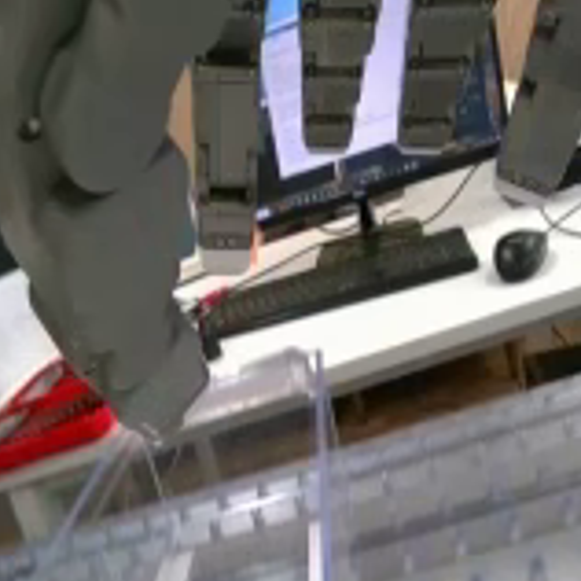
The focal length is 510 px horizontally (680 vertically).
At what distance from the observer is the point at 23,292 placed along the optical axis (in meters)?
0.999

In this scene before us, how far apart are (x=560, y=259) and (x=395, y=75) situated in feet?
1.288

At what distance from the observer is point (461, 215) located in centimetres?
95.8

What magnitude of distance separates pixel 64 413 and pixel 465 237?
23.99 inches

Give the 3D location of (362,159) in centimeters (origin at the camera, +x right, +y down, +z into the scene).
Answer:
(13.0, -17.6, 90.9)

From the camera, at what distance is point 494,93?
0.854 meters

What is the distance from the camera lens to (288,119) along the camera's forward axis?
3.054 ft

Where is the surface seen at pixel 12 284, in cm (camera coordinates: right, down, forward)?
(-52.5, -0.7, 97.6)

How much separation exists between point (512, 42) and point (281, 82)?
1.740 m

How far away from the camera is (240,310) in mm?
815

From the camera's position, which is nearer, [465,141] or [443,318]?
[443,318]

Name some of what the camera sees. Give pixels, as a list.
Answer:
- clear container (325, 498)

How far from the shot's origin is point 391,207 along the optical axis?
1150mm

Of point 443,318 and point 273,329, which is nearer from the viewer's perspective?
point 443,318

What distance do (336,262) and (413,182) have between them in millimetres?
177

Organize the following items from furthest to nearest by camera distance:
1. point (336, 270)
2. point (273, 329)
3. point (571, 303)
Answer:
point (336, 270), point (273, 329), point (571, 303)

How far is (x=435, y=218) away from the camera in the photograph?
3.269 feet

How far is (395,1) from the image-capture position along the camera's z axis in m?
0.878
